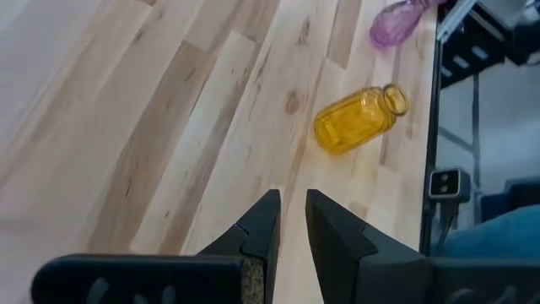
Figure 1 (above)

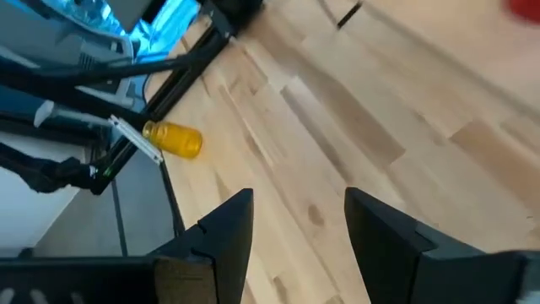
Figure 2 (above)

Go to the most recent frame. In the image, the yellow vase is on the left.
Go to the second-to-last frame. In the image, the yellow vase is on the right.
